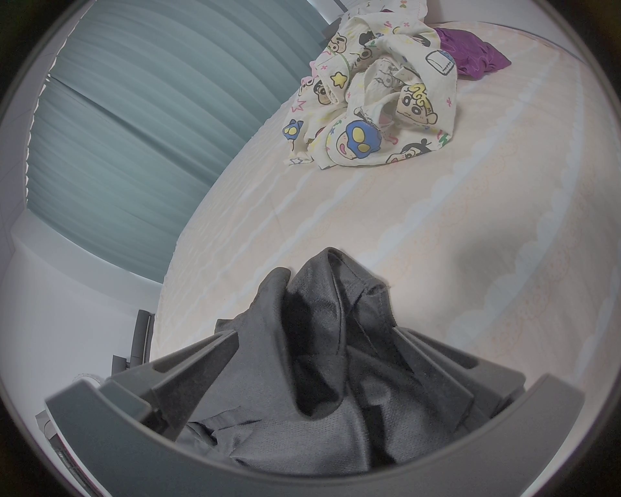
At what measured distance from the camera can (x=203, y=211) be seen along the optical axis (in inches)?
29.68

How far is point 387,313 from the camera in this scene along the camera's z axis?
0.094 m

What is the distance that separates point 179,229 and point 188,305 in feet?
5.137

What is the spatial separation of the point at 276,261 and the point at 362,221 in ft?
0.339

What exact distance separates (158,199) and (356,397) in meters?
1.876

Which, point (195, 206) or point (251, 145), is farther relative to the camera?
point (195, 206)

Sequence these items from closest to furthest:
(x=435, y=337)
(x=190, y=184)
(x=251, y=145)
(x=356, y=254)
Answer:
(x=435, y=337)
(x=356, y=254)
(x=251, y=145)
(x=190, y=184)

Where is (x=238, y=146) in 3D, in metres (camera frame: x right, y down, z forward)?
(-0.574, -0.818, 1.151)

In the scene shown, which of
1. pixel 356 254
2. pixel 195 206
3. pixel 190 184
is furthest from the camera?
pixel 195 206

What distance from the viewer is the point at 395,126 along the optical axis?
135 mm

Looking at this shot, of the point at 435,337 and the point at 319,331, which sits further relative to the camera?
the point at 319,331

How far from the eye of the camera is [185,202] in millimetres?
1301

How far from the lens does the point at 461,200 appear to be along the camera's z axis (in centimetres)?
8.9

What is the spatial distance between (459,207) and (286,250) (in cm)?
16.2

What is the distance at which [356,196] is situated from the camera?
152mm

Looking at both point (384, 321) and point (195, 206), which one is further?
point (195, 206)

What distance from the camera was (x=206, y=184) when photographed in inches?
49.95

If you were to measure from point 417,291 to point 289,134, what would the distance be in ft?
0.791

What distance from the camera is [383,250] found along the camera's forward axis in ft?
0.378

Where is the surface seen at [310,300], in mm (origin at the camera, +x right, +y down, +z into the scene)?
(0, 36, 117)

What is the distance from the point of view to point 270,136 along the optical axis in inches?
20.35

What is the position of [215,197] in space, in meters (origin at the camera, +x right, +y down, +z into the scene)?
(-0.412, -0.224, 0.658)

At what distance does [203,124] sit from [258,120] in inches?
16.66
